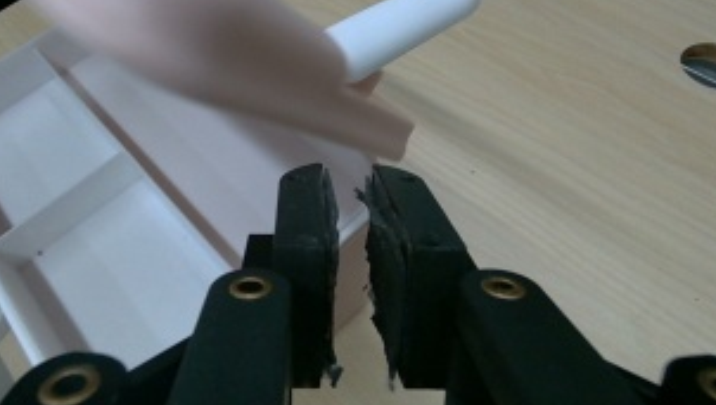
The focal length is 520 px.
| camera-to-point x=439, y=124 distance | 39.7 cm |
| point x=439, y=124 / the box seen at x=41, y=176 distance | 27.3 cm |
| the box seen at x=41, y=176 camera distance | 25.8 cm |
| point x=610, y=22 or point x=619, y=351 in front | point x=619, y=351 |
